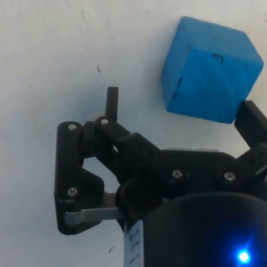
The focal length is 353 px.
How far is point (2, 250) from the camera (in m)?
0.44
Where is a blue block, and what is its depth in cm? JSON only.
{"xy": [212, 70], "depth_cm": 22.1}
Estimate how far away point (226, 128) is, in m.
0.31
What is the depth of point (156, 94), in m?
0.29
